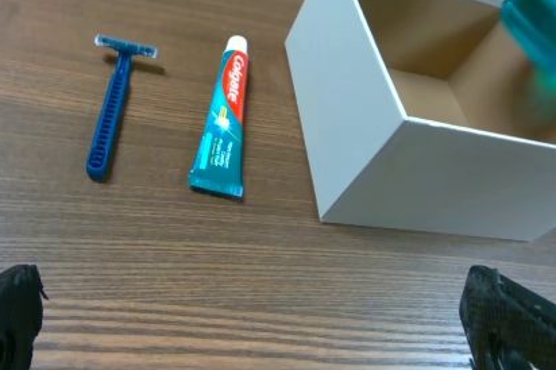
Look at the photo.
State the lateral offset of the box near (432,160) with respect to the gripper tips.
98 mm right
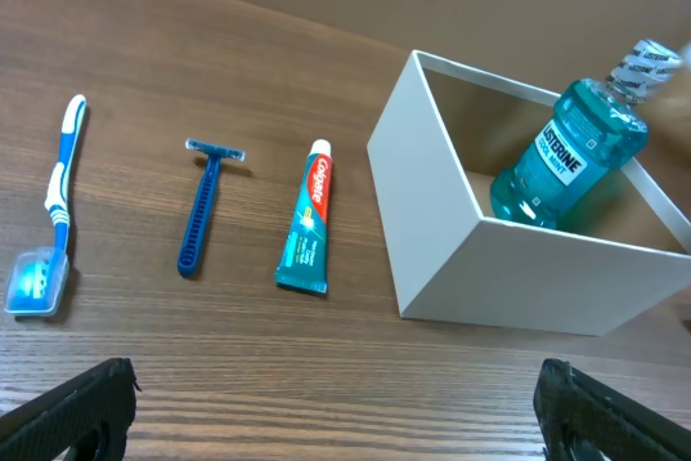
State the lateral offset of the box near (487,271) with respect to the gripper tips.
89 mm right
